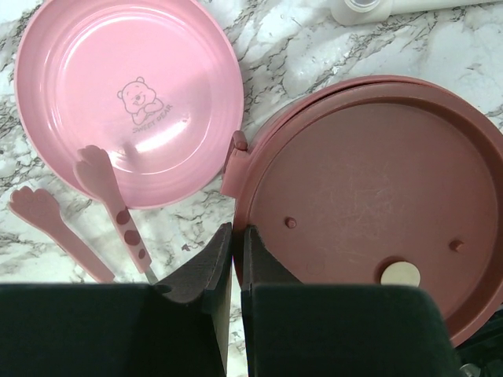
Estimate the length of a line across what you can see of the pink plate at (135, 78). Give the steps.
Physical span ≈ 19.8 cm
Edges: (17, 104), (243, 104)
Apparent span = 243 − 17 = 226 px
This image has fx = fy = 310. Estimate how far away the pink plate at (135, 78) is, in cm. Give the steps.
Depth = focal length × physical span / apparent span = 310 × 19.8 / 226 = 27.2 cm
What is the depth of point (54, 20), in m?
0.262
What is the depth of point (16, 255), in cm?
32.8
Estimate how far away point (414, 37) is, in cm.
29.1
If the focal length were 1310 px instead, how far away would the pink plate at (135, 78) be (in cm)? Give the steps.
Depth = focal length × physical span / apparent span = 1310 × 19.8 / 226 = 114.8 cm
